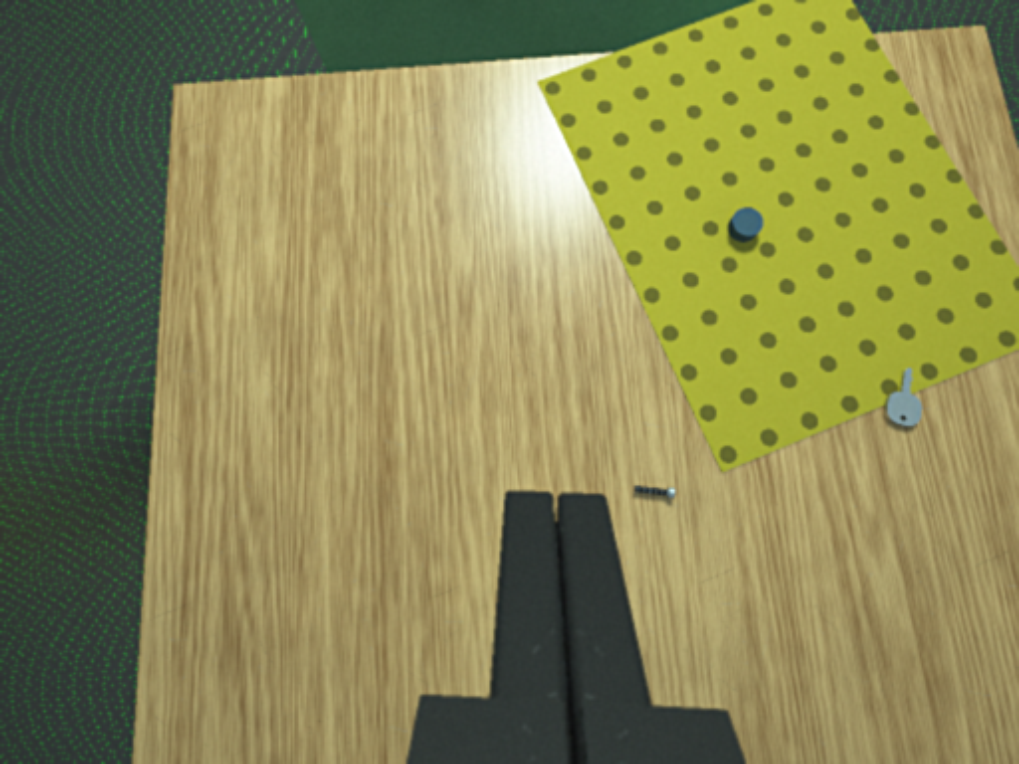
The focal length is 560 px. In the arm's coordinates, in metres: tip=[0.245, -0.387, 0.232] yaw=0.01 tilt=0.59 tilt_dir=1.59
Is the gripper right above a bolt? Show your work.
Bolt: pixel (655, 492)
Where the gripper would land: (534, 505)
Offset right in the image ≈ 0.081 m
Offset up in the image ≈ 0.012 m
Image right, in the arm's axes = (cos(yaw), sin(yaw)) = (cos(0.01), sin(0.01)) = (1.000, 0.010)
Image up, in the arm's axes = (-sin(yaw), cos(yaw)) = (-0.010, 1.000)
Move = offset right × image right + offset up × image up = 0.081 × (1.000, 0.010) + 0.012 × (-0.010, 1.000) = (0.081, 0.013) m
Target = tip + move = (0.245, -0.387) + (0.081, 0.013) = (0.326, -0.374) m
Length of the move = √(0.081² + 0.013²) = 0.082 m
Lined up (within 0.02 m)? 0.082 ≥ 0.02, so no
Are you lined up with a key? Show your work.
Key: pixel (904, 404)
Where the gripper would land: (534, 505)
Offset right in the image ≈ 0.251 m
Offset up in the image ≈ 0.077 m
Image right, in the arm's axes = (cos(yaw), sin(yaw)) = (cos(0.01), sin(0.01)) = (1.000, 0.010)
Image up, in the arm's axes = (-sin(yaw), cos(yaw)) = (-0.010, 1.000)
Move = offset right × image right + offset up × image up = 0.251 × (1.000, 0.010) + 0.077 × (-0.010, 1.000) = (0.250, 0.080) m
Target = tip + move = (0.245, -0.387) + (0.250, 0.080) = (0.495, -0.307) m
Length of the move = √(0.250² + 0.080²) = 0.262 m
Lined up (within 0.02 m)? 0.262 ≥ 0.02, so no
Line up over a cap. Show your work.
Cap: pixel (745, 225)
Where the gripper would land: (534, 505)
Offset right in the image ≈ 0.146 m
Offset up in the image ≈ 0.203 m
Image right, in the arm's axes = (cos(yaw), sin(yaw)) = (cos(0.01), sin(0.01)) = (1.000, 0.010)
Image up, in the arm's axes = (-sin(yaw), cos(yaw)) = (-0.010, 1.000)
Move = offset right × image right + offset up × image up = 0.146 × (1.000, 0.010) + 0.203 × (-0.010, 1.000) = (0.144, 0.204) m
Target = tip + move = (0.245, -0.387) + (0.144, 0.204) = (0.389, -0.183) m
Length of the move = √(0.144² + 0.204²) = 0.250 m
Already lined up (within 0.02 m)? 0.250 ≥ 0.02, so no
